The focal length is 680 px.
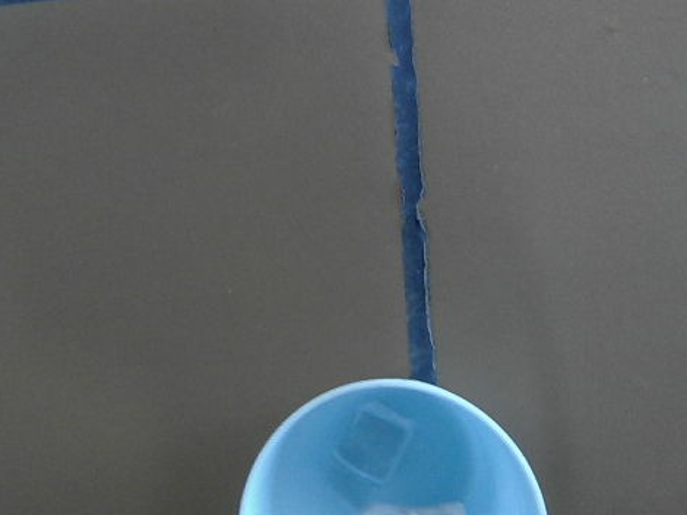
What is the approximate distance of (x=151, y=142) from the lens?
0.892ft

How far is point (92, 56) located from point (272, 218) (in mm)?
101

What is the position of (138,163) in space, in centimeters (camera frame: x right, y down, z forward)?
(-8.2, -3.8, 27.2)

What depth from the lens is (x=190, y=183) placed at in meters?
0.269

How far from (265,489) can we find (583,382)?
126mm

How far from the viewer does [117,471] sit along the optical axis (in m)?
0.266

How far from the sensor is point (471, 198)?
0.254 m

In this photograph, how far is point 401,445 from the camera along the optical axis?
0.797ft

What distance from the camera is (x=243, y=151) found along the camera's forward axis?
0.267m

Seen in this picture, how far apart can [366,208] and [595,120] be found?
0.302 feet

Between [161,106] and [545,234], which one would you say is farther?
[161,106]

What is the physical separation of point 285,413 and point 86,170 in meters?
0.126

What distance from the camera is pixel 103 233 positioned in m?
0.272

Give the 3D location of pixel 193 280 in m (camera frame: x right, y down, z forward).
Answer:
(-0.059, 0.009, 0.267)

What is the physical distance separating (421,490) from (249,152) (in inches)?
5.61

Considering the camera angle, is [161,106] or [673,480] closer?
[673,480]

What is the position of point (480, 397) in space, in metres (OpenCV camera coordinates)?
(0.051, 0.052, 0.250)

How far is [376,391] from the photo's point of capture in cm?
17.7

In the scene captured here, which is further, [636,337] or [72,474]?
[72,474]

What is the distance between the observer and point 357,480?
9.57 inches
